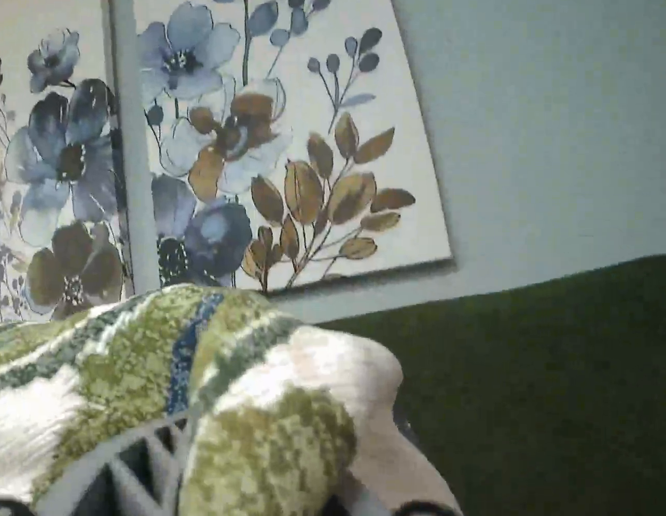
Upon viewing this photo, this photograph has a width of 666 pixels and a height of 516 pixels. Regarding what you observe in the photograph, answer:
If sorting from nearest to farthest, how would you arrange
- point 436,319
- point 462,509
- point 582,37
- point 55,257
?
point 462,509, point 436,319, point 582,37, point 55,257

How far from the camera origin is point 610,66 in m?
0.983

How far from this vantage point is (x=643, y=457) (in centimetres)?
49.4

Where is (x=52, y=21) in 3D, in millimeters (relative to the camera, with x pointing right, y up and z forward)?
(-788, 705, 1307)

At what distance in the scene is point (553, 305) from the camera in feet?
2.018

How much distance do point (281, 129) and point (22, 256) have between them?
76.9cm

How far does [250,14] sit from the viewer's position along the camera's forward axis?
44.96 inches

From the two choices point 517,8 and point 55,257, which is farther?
point 55,257

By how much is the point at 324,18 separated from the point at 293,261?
530 mm

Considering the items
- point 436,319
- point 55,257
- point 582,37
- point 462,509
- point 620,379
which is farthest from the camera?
point 55,257

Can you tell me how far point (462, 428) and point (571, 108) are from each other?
0.703 meters

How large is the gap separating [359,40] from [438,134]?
260 mm

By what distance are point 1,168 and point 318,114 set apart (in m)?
0.927

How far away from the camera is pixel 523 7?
1.037 m

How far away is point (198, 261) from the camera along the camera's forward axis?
107.7cm

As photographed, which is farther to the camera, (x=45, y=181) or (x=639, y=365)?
(x=45, y=181)

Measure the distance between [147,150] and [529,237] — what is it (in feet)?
2.819

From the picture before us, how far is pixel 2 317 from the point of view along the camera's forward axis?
118.7 cm

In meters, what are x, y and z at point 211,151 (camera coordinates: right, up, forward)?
(-0.262, 0.243, 1.111)

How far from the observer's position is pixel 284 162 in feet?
3.498

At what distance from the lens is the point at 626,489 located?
480 millimetres

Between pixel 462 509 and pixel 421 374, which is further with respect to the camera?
pixel 421 374

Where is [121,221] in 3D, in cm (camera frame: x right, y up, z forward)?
(-49.9, 9.4, 114.9)
